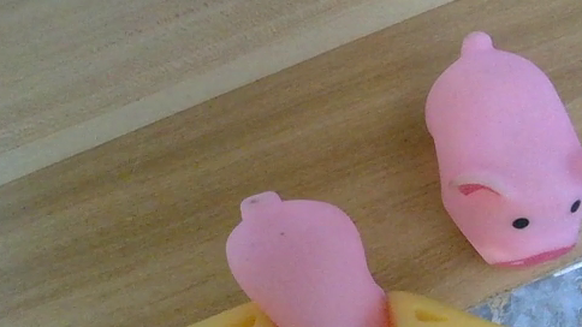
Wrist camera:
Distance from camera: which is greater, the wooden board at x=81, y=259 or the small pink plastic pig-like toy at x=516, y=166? wooden board
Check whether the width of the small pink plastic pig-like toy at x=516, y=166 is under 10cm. yes
